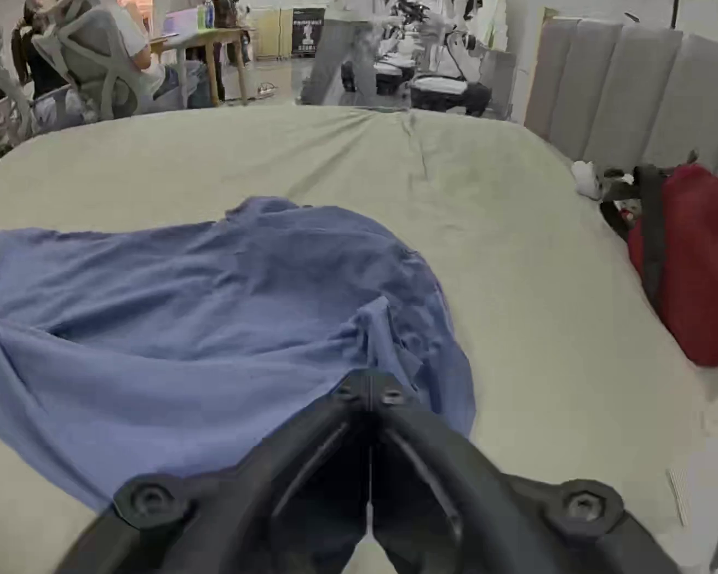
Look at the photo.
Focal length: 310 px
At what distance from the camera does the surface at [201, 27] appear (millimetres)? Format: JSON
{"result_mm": 1241}
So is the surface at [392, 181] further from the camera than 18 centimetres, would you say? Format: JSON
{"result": true}
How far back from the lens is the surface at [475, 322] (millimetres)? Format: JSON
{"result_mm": 255}
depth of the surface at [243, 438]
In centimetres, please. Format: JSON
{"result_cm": 17.8}
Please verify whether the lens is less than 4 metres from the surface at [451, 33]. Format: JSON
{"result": true}
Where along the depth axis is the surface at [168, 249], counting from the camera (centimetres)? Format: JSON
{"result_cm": 28.8}
